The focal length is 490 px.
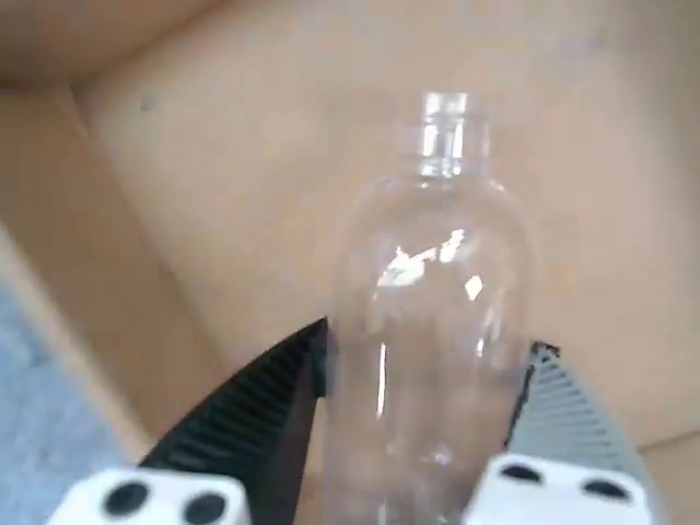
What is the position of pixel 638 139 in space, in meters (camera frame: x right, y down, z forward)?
(0.062, -0.026, 0.106)

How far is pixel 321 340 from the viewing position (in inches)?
4.75

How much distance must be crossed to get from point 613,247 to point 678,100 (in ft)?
0.109

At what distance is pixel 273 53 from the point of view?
112 mm

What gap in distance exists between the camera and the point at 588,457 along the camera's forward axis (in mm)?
83

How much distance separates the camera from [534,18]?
4.00 inches

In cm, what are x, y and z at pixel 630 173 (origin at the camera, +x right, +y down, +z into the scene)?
(6.1, -1.9, 10.8)

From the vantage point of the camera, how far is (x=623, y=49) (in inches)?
4.00

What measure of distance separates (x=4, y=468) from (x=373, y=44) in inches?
6.44

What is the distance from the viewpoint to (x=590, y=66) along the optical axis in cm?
10.4

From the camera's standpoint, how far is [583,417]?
0.304 feet

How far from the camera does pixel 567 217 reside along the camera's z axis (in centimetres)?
11.4

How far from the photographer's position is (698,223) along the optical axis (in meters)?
0.108

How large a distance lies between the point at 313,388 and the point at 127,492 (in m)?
0.050

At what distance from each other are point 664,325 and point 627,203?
31 millimetres

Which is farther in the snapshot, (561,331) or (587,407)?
(561,331)

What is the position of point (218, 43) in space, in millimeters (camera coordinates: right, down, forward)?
(-30, -50, 113)

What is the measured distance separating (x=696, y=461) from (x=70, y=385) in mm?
167

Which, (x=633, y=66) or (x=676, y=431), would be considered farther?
(x=676, y=431)
